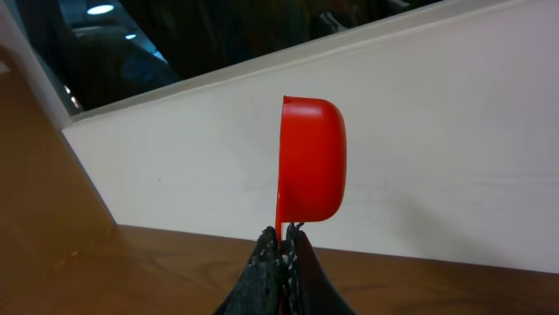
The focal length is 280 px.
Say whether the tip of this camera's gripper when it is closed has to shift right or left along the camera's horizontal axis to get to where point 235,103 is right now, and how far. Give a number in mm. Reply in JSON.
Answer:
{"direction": "left", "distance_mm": 73}

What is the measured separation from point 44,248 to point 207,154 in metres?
0.623

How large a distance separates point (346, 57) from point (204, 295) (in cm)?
49.3

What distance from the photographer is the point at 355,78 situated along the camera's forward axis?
0.395 m

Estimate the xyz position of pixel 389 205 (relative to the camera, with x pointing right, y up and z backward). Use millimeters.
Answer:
(182, -79, -454)

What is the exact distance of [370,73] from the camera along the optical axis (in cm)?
38.2

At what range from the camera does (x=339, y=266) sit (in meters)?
0.507

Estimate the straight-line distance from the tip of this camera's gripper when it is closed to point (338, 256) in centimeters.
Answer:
47.3

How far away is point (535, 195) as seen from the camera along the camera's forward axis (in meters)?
0.356

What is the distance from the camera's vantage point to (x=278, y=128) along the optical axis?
1.596 feet

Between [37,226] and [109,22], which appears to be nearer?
[109,22]

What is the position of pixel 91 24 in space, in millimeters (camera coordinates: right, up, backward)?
(-503, 358, -760)

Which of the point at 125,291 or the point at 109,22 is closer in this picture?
the point at 125,291

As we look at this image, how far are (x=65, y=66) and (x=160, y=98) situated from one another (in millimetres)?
470

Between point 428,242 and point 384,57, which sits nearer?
point 384,57

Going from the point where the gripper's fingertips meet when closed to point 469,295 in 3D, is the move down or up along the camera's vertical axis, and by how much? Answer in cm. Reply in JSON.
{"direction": "down", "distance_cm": 15.8}

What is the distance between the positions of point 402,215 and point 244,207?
1.043 ft

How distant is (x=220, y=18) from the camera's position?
654 mm

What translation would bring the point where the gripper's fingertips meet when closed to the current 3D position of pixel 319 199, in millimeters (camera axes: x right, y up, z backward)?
(14, 21, 0)

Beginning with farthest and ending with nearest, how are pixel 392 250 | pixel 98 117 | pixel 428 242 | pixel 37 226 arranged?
pixel 37 226
pixel 98 117
pixel 392 250
pixel 428 242

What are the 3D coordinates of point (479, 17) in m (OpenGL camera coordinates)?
(0.223, 0.151, -0.307)

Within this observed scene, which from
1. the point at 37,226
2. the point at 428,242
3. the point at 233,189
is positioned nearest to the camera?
the point at 428,242

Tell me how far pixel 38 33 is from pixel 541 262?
1248 millimetres

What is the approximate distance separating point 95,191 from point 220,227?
525mm

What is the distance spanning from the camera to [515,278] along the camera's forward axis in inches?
15.44

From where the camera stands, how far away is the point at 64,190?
859mm

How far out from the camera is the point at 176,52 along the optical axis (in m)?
0.738
